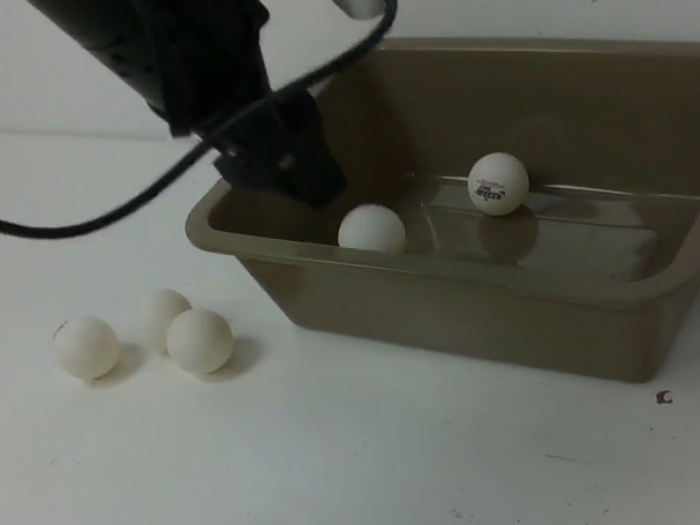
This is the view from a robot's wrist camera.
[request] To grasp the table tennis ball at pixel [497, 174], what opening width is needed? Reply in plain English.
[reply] That'd be about 3.9 centimeters.
